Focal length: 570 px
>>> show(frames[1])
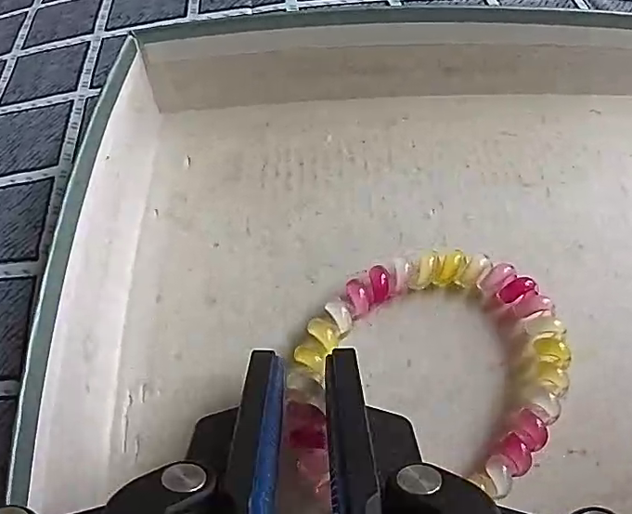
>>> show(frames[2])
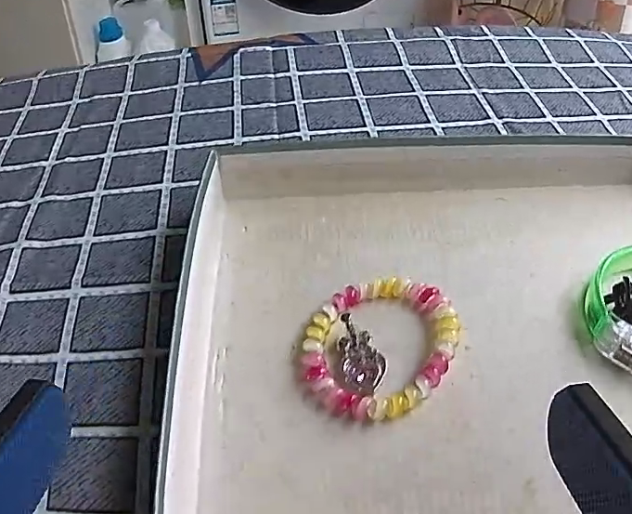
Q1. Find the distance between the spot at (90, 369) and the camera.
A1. Approximately 24.0 cm

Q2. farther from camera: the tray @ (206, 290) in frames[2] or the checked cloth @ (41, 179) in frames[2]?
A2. The checked cloth

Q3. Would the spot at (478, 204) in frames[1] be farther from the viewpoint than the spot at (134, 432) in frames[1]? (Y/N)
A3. Y

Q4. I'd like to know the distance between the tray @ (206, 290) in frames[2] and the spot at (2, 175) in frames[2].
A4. Approximately 19.3 cm

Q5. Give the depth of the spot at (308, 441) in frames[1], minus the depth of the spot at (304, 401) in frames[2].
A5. -10.6 cm

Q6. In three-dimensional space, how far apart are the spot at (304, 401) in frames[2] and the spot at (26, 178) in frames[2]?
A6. Approximately 24.0 cm

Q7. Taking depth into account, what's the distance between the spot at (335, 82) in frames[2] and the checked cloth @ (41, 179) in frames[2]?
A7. Approximately 21.6 cm

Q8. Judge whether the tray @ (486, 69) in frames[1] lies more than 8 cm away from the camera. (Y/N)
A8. Y

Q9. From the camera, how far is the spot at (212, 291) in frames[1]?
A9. Approximately 15.0 cm

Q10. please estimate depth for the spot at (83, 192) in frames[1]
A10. Approximately 13.6 cm

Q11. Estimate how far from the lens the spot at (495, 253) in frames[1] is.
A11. Approximately 15.0 cm

